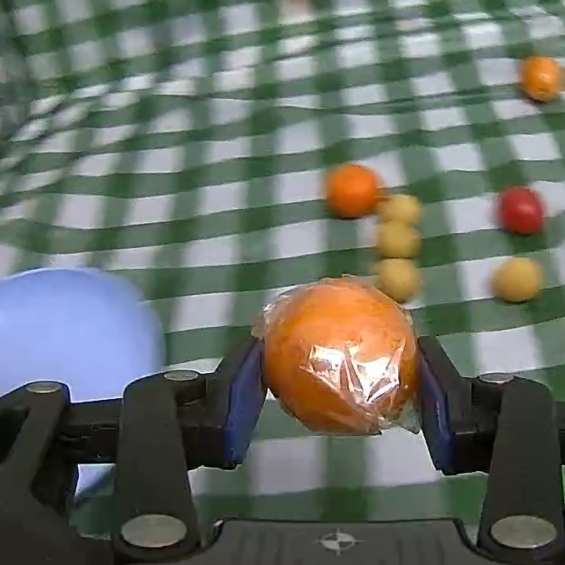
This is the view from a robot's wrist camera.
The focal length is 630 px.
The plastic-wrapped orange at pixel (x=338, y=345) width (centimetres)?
About 3.2 cm.

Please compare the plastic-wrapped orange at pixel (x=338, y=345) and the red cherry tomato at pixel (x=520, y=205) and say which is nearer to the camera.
I'd say the plastic-wrapped orange.

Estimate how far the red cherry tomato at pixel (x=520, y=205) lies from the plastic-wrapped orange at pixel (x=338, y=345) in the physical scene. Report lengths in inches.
11.5 in or so.

